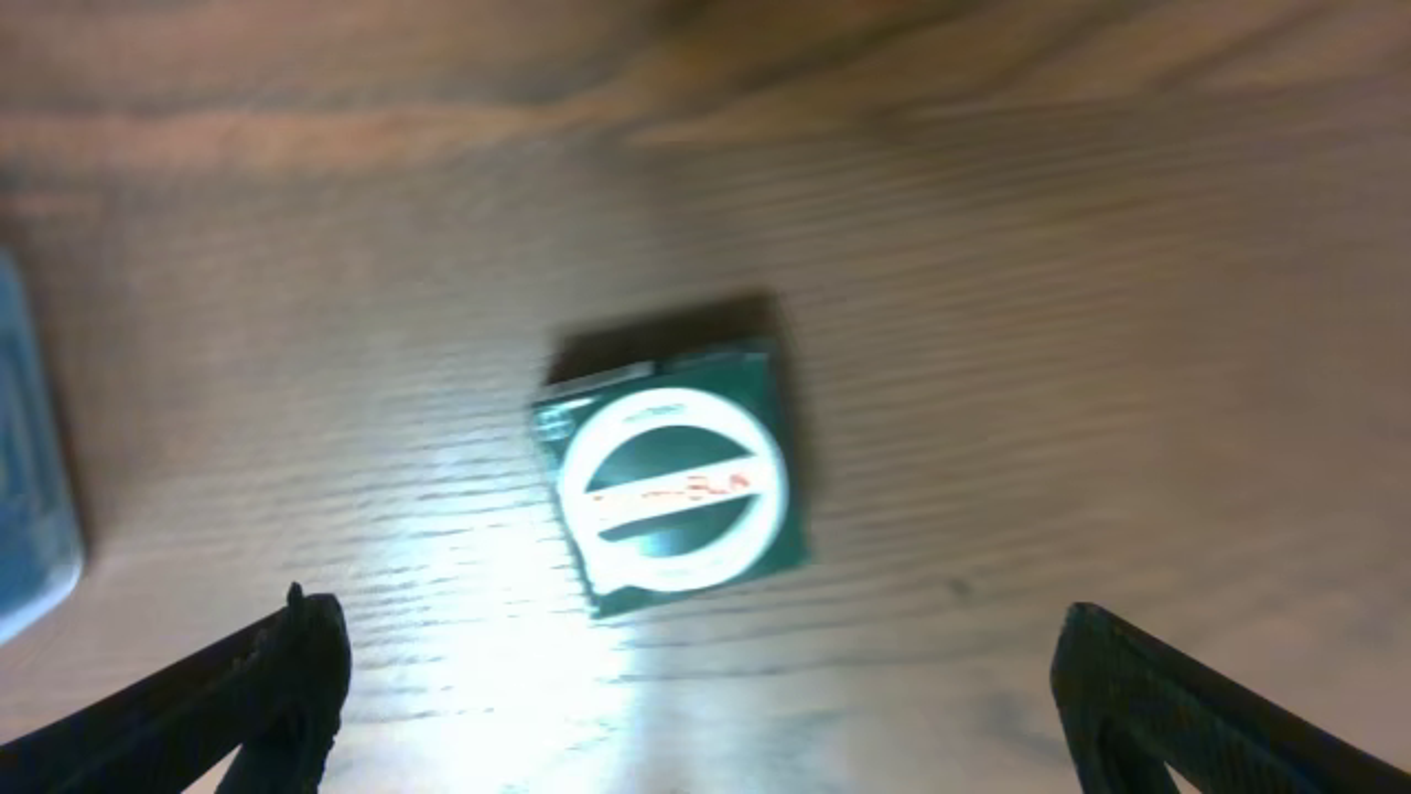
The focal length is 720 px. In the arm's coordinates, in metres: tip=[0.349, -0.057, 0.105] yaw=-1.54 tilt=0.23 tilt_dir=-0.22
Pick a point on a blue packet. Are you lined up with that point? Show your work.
Blue packet: pixel (40, 541)
Going straight down, the gripper lands at: (680, 461)
Error right in the image ≈ -0.179 m
Error up in the image ≈ -0.029 m
Image right, in the arm's axes = (cos(yaw), sin(yaw)) = (cos(-1.54), sin(-1.54)) = (0.031, -1.000)
Image up, in the arm's axes = (-sin(yaw), cos(yaw)) = (1.000, 0.031)
Move = error right * image right + error up * image up = -0.179 * (0.031, -1.000) + (-0.029) * (1.000, 0.031) = (-0.035, 0.178) m
New position = tip + move = (0.349, -0.057) + (-0.035, 0.178) = (0.314, 0.121) m
Length of the move = sqrt((-0.035)^2 + 0.178^2) = 0.181 m
Lined up (within 0.02 m)? 0.181 >= 0.02, so no
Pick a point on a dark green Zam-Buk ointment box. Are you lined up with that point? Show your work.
Dark green Zam-Buk ointment box: pixel (658, 431)
Going straight down, the gripper lands at: (680, 461)
Error right in the image ≈ -0.006 m
Error up in the image ≈ 0.007 m
Image right, in the arm's axes = (cos(yaw), sin(yaw)) = (cos(-1.54), sin(-1.54)) = (0.031, -1.000)
Image up, in the arm's axes = (-sin(yaw), cos(yaw)) = (1.000, 0.031)
Move = error right * image right + error up * image up = -0.006 * (0.031, -1.000) + 0.007 * (1.000, 0.031) = (0.007, 0.006) m
New position = tip + move = (0.349, -0.057) + (0.007, 0.006) = (0.356, -0.051) m
Length of the move = sqrt(0.007^2 + 0.006^2) = 0.009 m
Lined up (within 0.02 m)? 0.009 < 0.02, so yes
